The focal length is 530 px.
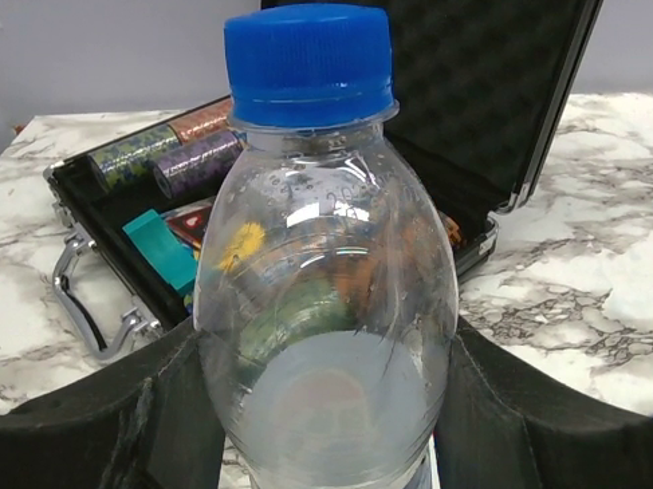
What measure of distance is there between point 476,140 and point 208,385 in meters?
0.296

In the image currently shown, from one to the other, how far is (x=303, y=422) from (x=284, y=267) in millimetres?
30

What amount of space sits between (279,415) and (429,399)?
1.22 inches

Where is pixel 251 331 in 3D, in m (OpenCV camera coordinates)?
(-0.014, 0.016, 0.099)

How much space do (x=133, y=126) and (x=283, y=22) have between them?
516mm

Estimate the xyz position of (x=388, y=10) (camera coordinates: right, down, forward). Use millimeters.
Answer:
(46, -175, 387)

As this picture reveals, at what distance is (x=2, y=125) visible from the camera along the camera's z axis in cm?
58.7

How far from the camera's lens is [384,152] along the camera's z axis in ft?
0.328

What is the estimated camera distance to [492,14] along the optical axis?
12.69 inches

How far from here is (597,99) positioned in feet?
1.743

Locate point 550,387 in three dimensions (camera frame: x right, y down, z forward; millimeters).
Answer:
(36, 23, 83)

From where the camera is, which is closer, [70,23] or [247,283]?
[247,283]

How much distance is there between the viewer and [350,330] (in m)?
0.096

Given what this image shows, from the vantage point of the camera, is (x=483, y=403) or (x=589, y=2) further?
(x=589, y=2)

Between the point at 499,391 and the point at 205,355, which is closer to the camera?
the point at 499,391

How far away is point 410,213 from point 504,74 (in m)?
0.264

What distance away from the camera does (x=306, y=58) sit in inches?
3.23

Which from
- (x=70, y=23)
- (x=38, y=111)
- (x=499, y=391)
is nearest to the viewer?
(x=499, y=391)

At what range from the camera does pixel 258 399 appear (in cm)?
10.1

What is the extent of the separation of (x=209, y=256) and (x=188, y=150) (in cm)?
33.2

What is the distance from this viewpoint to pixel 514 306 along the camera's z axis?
33.6 centimetres

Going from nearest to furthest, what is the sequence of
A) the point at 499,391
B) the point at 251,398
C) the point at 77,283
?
the point at 499,391
the point at 251,398
the point at 77,283

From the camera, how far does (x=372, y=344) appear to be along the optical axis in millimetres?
98
